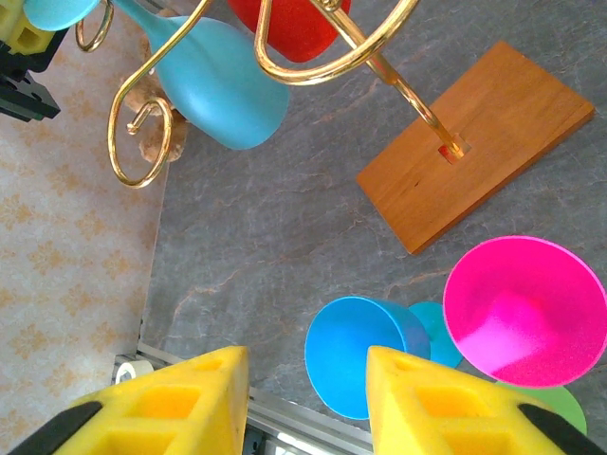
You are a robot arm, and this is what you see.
which nearer the spot at [380, 368] vs the spot at [287, 166]:
The spot at [380, 368].
the spot at [431, 397] / the spot at [287, 166] distance:
19.8 inches.
farther of the spot at [431, 397] and the spot at [10, 176]:
The spot at [10, 176].
far object the spot at [505, 191] vs the spot at [38, 27]:
The spot at [505, 191].
the spot at [74, 319] observed depth:
26.9 inches.
direct distance the spot at [505, 191]–the spot at [380, 368]:
14.0 inches.
